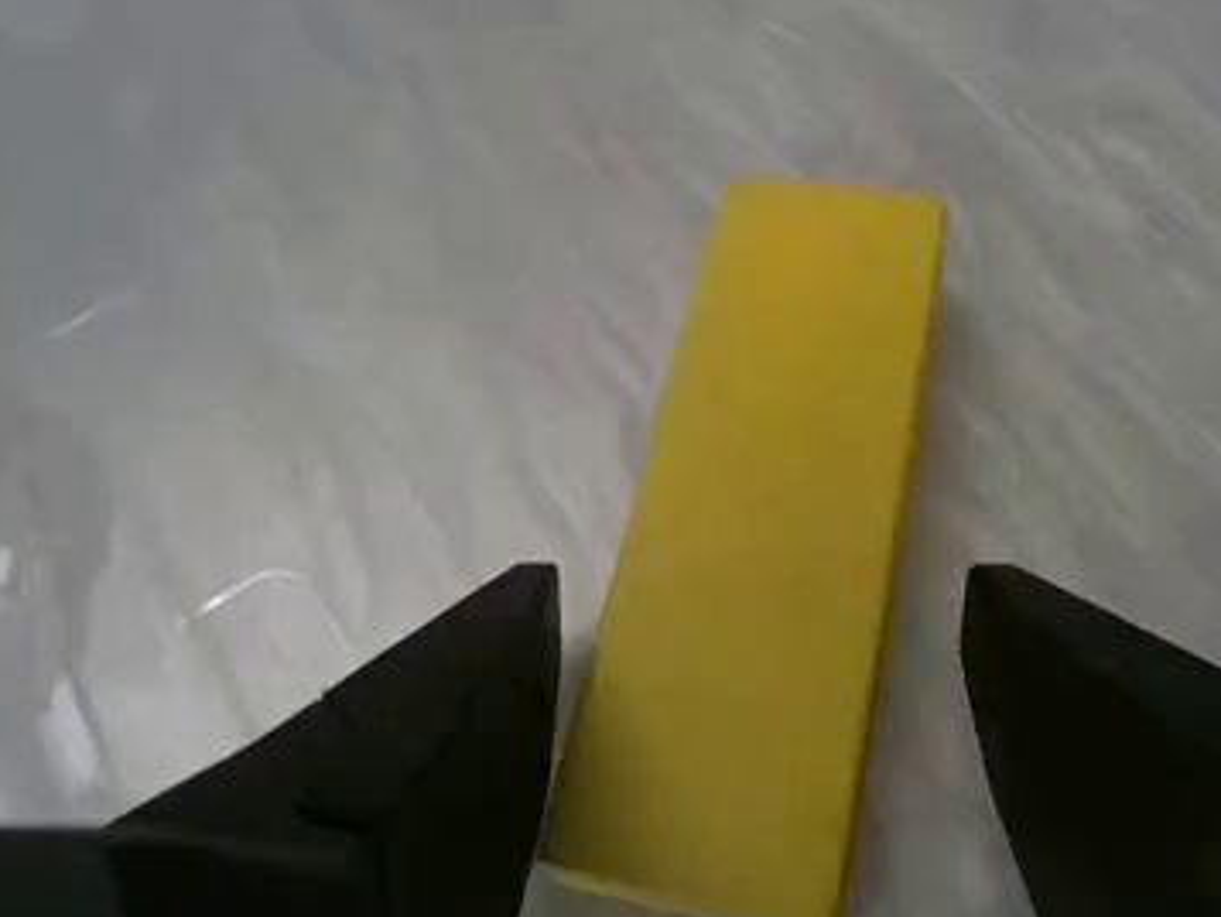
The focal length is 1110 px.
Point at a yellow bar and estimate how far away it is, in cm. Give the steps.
Position in the image: (764, 542)
Opposite edges: (629, 535), (896, 577)
Size in pixels = sqrt((896 - 629)**2 + (577 - 535)**2) = 270 px
Actual size ~ 2.4 cm
Depth = focal length * actual size / size in pixels = 1110 * 2.4 / 270 = 9.9 cm
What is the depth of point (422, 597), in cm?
12.2
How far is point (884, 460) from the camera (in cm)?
10.4
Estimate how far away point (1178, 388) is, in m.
0.12
